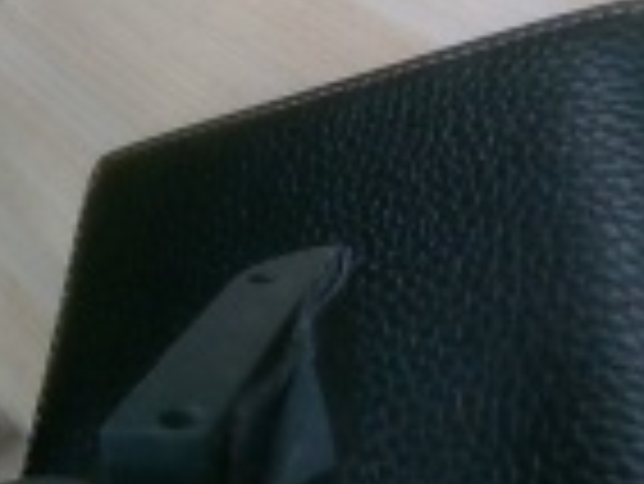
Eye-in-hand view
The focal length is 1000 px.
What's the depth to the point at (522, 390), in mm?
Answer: 121 mm
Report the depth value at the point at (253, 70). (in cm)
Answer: 19.9 cm
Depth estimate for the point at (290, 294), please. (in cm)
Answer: 9.0 cm
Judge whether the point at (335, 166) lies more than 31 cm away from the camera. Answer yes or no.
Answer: No
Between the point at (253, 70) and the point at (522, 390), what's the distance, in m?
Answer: 0.100 m
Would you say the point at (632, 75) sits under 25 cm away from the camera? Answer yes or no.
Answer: Yes
